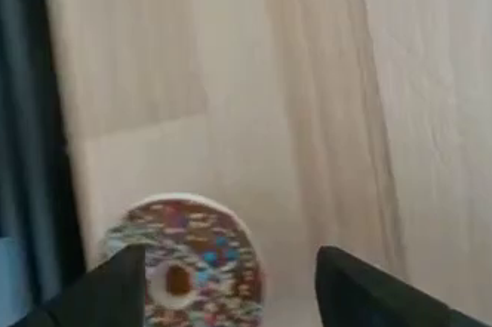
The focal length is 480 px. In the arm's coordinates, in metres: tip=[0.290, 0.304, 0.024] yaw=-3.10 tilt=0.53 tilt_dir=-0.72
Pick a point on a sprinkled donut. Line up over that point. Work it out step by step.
Sprinkled donut: at (185, 298)
Spot straight below the gripper: (257, 267)
Offset right in the picture ~ -0.018 m
Offset up in the picture ~ -0.008 m
Picture right, in the arm's axes = (cos(yaw), sin(yaw)) = (cos(-3.10), sin(-3.10)) = (-0.999, -0.042)
Picture up, in the arm's axes = (-sin(yaw), cos(yaw)) = (0.042, -0.999)
Move = offset right * picture right + offset up * picture up = -0.018 * (-0.999, -0.042) + (-0.008) * (0.042, -0.999) = (0.018, 0.009) m
Target = tip + move = (0.290, 0.304) + (0.018, 0.009) = (0.308, 0.313) m
Distance to move = sqrt(0.018**2 + 0.009**2) = 0.02012 m
Lined up before the move (within 0.02 m)? 0.02012 >= 0.02, so no
